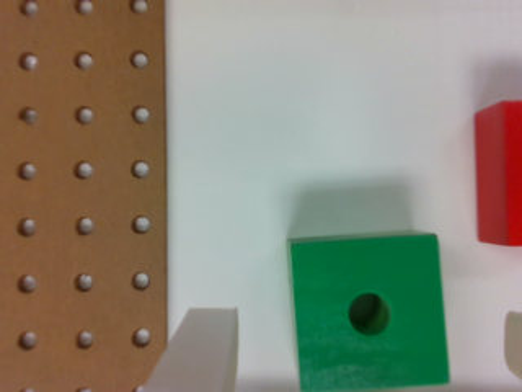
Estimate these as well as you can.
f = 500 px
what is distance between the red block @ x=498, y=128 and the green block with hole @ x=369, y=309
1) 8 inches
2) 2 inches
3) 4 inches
3
